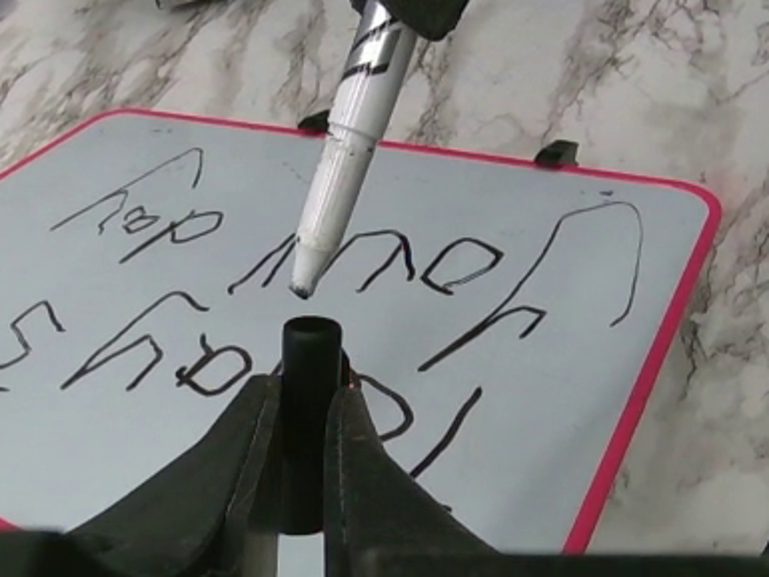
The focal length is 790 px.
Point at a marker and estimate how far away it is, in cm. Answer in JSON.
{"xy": [382, 48], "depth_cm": 12.5}
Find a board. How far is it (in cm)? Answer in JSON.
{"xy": [36, 348], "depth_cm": 35.4}
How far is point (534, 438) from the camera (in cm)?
26.8
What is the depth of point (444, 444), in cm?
27.2
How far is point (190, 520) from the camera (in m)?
0.08
